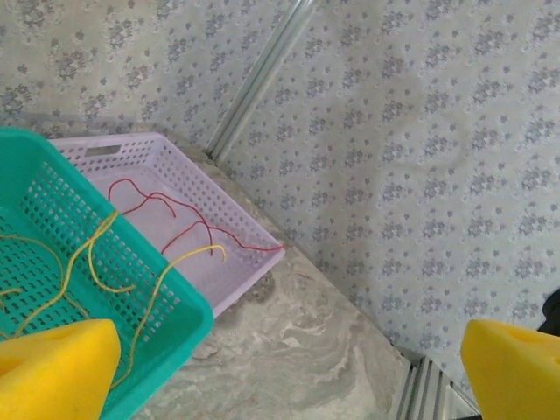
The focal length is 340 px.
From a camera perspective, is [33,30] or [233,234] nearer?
[33,30]

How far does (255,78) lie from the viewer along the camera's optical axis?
830 millimetres

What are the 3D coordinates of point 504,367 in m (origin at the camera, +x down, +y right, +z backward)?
(0.036, 0.050, -0.077)

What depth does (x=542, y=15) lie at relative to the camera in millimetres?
582

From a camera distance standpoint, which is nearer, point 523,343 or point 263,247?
point 523,343

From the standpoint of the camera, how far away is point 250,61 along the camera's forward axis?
79.4cm

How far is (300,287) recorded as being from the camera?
0.70 m

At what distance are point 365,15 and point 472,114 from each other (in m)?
0.30

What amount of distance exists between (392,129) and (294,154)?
9.41 inches

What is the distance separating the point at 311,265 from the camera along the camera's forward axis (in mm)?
781

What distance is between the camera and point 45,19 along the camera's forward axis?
16.91 inches

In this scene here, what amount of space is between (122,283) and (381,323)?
2.017 feet

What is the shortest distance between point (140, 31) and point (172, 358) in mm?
488

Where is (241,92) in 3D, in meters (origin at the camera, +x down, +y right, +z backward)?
(-0.292, -0.104, -0.845)

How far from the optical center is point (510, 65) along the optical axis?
0.61 meters

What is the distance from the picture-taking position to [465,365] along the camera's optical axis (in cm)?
9.3

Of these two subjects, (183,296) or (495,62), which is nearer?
(183,296)

